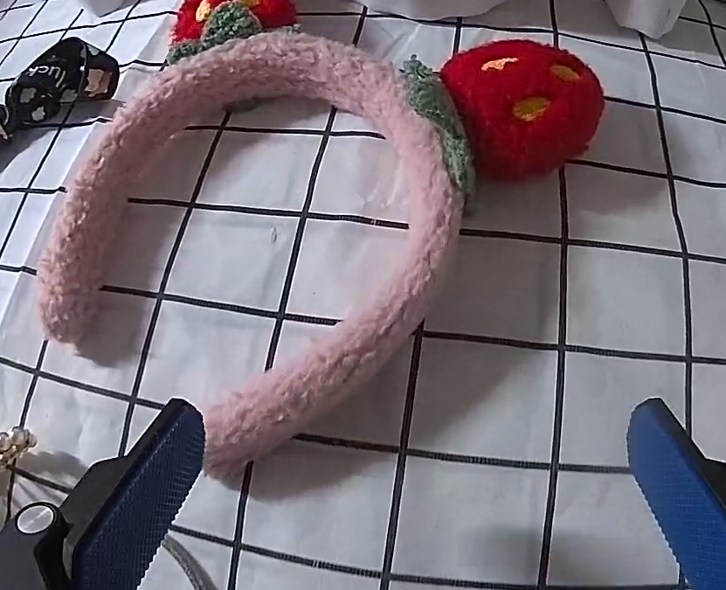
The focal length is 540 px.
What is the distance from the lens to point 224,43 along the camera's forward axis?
194 millimetres

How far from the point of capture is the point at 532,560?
14.1 centimetres

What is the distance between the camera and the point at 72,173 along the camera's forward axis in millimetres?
211

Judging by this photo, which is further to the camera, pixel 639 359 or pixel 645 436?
pixel 639 359

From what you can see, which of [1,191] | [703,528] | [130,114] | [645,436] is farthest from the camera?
[1,191]

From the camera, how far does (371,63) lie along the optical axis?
183mm

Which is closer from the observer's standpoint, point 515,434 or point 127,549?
point 127,549

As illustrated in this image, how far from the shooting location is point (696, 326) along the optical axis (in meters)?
0.163

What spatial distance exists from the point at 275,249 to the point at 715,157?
186 mm

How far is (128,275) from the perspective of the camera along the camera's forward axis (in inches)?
7.61

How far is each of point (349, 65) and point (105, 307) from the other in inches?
5.06

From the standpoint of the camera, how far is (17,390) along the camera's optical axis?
17.7cm

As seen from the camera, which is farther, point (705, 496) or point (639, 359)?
point (639, 359)

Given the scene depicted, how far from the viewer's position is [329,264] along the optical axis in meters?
0.187

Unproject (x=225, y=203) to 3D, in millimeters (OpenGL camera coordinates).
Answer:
(-53, 35, -202)

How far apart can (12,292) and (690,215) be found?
279mm

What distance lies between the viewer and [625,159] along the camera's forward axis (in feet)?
0.633

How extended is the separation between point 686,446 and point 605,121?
0.530ft

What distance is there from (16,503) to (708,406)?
250mm

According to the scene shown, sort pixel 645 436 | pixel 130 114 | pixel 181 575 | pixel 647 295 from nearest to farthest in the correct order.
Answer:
pixel 645 436 → pixel 181 575 → pixel 647 295 → pixel 130 114

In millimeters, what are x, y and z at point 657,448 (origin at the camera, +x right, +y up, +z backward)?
(57, -31, -92)

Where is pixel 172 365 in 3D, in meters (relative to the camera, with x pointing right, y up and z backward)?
(-0.066, -0.025, -0.177)

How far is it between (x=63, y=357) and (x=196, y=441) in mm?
106
